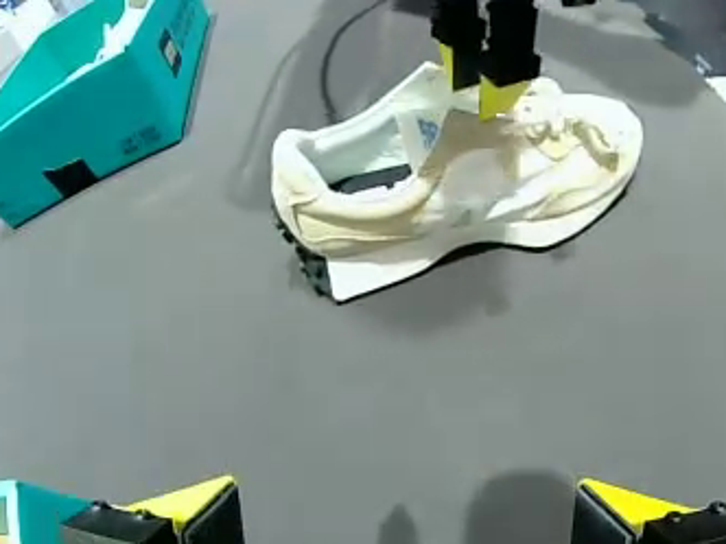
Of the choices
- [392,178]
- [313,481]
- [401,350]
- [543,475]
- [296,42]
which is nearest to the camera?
[543,475]

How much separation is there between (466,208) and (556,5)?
45.4 cm

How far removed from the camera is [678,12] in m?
1.794

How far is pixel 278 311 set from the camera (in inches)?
13.64

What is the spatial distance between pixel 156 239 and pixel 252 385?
19.8 centimetres

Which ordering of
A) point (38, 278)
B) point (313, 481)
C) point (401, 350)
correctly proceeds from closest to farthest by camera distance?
point (313, 481), point (401, 350), point (38, 278)

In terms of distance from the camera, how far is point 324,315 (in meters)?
0.336

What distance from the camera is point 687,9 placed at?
1.805m

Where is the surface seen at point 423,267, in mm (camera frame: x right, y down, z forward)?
(42, -3, 325)

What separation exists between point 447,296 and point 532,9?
201 millimetres

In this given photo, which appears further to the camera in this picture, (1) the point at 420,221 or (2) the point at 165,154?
(2) the point at 165,154

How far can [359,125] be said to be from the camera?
0.310 meters

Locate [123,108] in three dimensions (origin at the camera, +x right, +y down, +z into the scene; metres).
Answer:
(-0.267, -0.184, 0.439)

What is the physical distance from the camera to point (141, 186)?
47.5cm

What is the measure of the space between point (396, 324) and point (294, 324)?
7.6 cm

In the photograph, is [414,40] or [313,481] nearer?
[313,481]

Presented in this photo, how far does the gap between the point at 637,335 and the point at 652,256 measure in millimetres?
71

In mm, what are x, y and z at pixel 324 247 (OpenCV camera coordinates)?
(-25, -16, 298)

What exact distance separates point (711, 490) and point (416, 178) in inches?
10.85

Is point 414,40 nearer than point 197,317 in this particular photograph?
No

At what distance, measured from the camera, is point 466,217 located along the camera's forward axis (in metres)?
0.290

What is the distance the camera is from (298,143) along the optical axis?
0.929ft

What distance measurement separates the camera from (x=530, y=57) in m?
0.207
